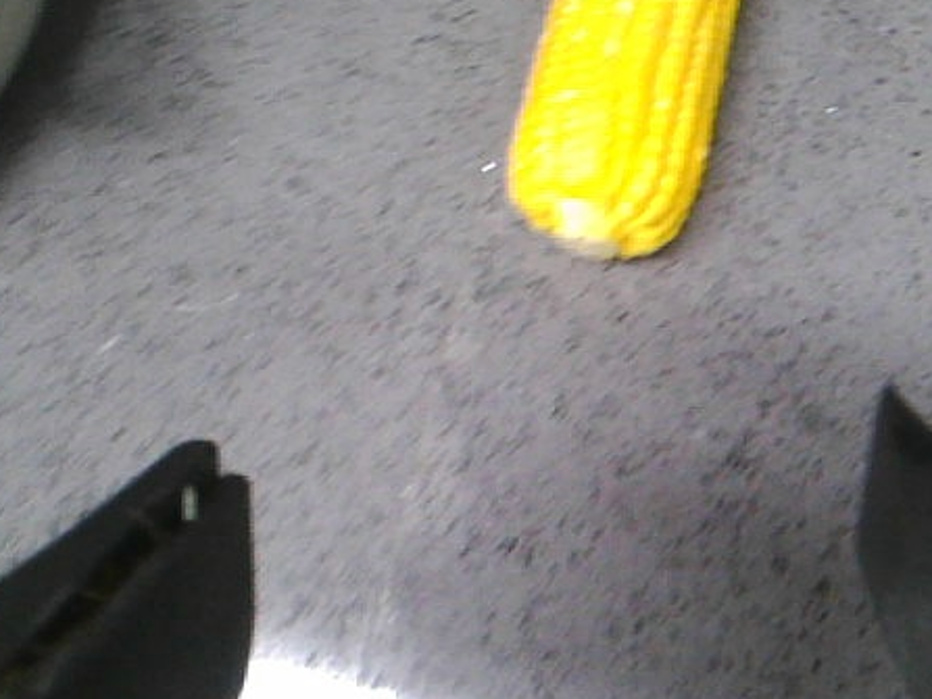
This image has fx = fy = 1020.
lateral correction for the corn near (609, 149) ... 1.6 centimetres to the right.
fingertip advance needed to reach the corn near (609, 149) ... 15.1 centimetres.
